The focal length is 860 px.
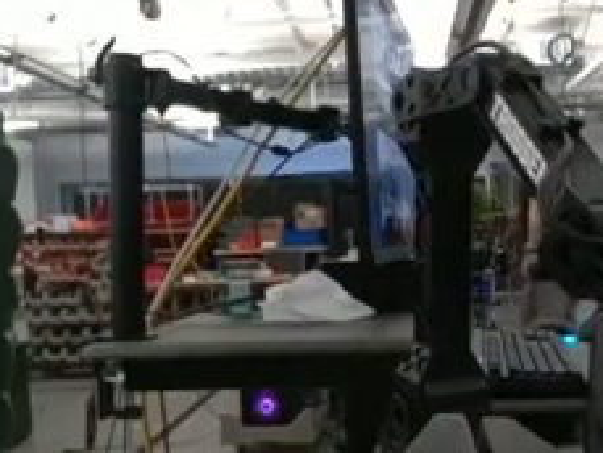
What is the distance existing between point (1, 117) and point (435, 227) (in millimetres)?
375

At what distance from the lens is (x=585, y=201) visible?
1.538ft

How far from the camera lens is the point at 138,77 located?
122.4 cm

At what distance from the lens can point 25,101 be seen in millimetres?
5165

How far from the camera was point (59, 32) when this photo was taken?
199.38 inches

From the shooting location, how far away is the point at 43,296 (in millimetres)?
4922

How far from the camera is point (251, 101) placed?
4.506 feet

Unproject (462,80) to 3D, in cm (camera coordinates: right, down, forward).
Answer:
(12.6, -11.2, 66.0)

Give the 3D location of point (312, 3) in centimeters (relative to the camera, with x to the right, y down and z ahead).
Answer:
(8.0, -123.6, 493.0)

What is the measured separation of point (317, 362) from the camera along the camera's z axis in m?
1.14

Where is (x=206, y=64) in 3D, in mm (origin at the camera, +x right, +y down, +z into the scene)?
(-512, -902, 5007)

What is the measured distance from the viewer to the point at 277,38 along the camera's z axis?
16.320ft

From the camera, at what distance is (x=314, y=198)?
4629 mm
